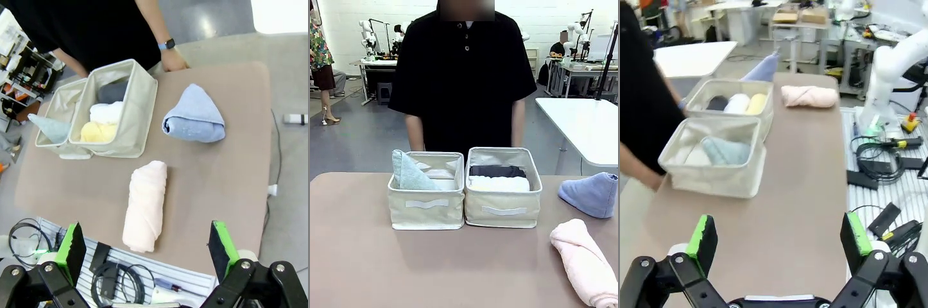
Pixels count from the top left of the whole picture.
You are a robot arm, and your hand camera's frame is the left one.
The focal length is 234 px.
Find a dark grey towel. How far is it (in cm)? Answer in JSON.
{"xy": [111, 93], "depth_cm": 77.5}
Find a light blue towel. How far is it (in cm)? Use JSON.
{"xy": [194, 118], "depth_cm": 51.3}
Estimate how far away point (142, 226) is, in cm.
56.9
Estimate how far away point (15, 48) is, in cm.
304.3
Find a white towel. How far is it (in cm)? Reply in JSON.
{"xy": [107, 112], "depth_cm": 73.7}
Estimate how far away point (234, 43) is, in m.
1.722
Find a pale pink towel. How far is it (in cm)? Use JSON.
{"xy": [145, 205], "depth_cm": 58.0}
